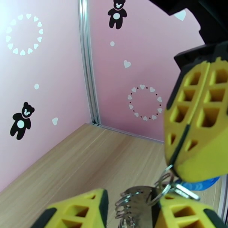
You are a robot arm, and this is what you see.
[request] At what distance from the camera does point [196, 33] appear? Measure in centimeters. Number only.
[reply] 44.3
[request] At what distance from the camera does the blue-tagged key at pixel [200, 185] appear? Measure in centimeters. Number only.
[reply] 7.8
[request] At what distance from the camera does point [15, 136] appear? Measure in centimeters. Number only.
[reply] 51.2
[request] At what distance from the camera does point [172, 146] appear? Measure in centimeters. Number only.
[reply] 7.2
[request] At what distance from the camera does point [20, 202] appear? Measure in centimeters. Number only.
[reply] 40.0
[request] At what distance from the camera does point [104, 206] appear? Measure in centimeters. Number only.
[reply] 7.8
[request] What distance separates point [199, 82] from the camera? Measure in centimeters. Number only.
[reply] 7.6
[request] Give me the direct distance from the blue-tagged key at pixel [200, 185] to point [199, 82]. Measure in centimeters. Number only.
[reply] 6.2
